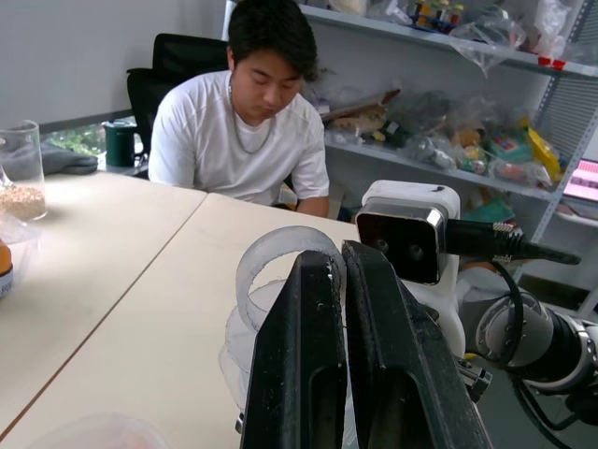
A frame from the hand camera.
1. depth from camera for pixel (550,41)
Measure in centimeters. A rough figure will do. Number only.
127
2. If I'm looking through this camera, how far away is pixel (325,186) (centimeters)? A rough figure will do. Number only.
110
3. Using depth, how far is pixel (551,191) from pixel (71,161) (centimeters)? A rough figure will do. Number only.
161
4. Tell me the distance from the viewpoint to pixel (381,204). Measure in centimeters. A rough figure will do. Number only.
18
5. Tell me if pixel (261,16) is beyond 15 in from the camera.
Yes
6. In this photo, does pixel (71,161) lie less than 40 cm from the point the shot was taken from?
No
